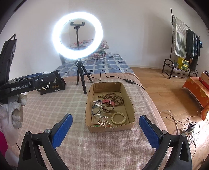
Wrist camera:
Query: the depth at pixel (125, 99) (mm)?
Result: Around 373 mm.
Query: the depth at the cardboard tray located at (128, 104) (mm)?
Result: Around 333 mm.
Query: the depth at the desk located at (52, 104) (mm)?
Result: Around 396 mm.
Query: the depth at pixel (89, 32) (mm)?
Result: Around 1287 mm.
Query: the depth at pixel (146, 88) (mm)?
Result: Around 1061 mm.
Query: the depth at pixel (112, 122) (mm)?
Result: Around 302 mm.
